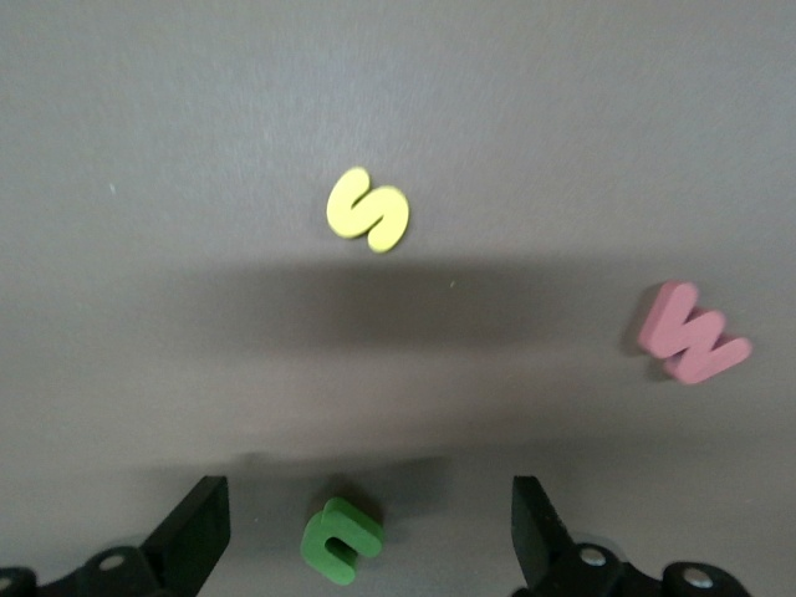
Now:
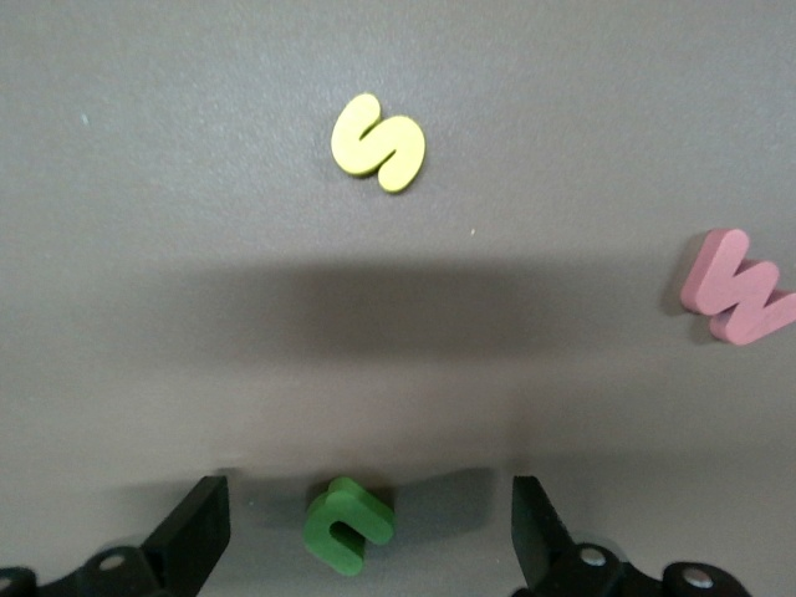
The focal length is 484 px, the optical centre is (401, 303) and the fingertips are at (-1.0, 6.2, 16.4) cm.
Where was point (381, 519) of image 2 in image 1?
[371, 536]
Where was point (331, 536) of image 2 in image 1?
[326, 550]
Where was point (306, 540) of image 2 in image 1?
[304, 553]
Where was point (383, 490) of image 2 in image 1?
[373, 502]
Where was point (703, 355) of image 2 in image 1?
[659, 389]
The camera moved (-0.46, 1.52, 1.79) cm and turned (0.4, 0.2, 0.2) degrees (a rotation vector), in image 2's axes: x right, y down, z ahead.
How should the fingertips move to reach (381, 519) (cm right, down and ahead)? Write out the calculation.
Same point in image 1: (371, 536)
Lens distortion: small
With the camera's turn undone = (371, 536) rotated by (-0.4, -0.2, -0.2) degrees = (370, 540)
Parallax in y = 540 − 519 = 21 px
Pixels from centre = 540 − 303 = 237 px
Depth = (focal length × move down − pixels from centre × move ahead) / parallax = (484 × 1.52 − 237 × 1.79) / 21 = (735.68 − 424.23) / 21 = 311.45 / 21 = 14.8 cm
Right of the camera = (x − centre x) × depth / focal length = (381 − 401) × 14.8 / 484 = -0.6 cm
Down from the camera = (y − centre y) × depth / focal length = (519 − 303) × 14.8 / 484 = 6.6 cm
From the fingertips = (right, down, depth) − fingertips = (-0.6, 6.6, 14.8) − (-1.0, 6.2, 16.4) = (0.4, 0.4, -1.6) cm
Between the fingers? yes
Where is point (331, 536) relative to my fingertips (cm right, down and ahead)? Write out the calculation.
Same point in image 1: (326, 550)
Lens distortion: small
With the camera's turn undone = (326, 550) rotated by (-0.4, -0.2, -0.2) degrees = (325, 555)
Parallax in y = 555 − 536 = 19 px
Pixels from centre = 555 − 303 = 252 px
Depth = (focal length × move down − pixels from centre × move ahead) / parallax = (484 × 1.52 − 252 × 1.79) / 19 = (735.68 − 451.08) / 19 = 284.6 / 19 = 15.0 cm
Right of the camera = (x − centre x) × depth / focal length = (331 − 401) × 15.0 / 484 = -2.2 cm
Down from the camera = (y − centre y) × depth / focal length = (536 − 303) × 15.0 / 484 = 7.2 cm
From the fingertips = (right, down, depth) − fingertips = (-2.2, 7.2, 15.0) − (-1.0, 6.2, 16.4) = (-1.2, 1.0, -1.4) cm
Between the fingers? yes
